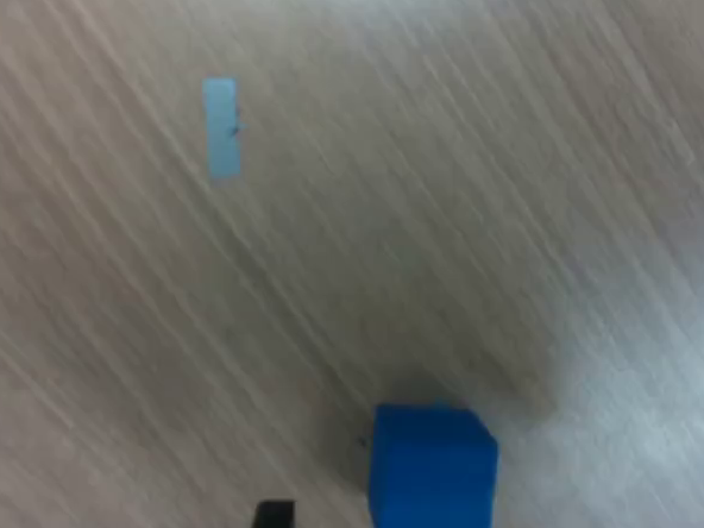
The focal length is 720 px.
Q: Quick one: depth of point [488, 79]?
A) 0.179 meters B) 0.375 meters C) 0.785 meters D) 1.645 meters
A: A)
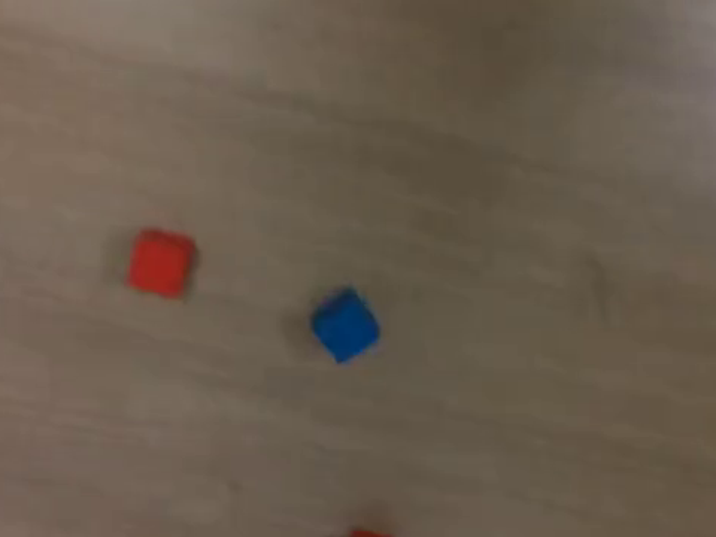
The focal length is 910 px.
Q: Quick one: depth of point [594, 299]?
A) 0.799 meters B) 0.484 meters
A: B)
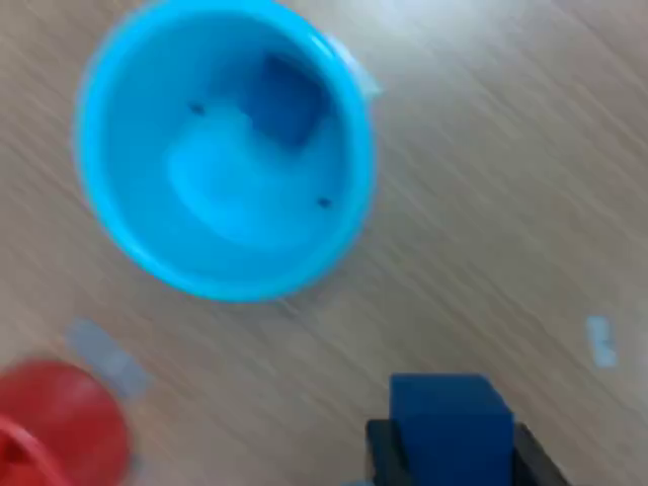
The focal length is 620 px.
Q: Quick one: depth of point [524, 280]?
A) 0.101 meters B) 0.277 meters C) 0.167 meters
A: B)
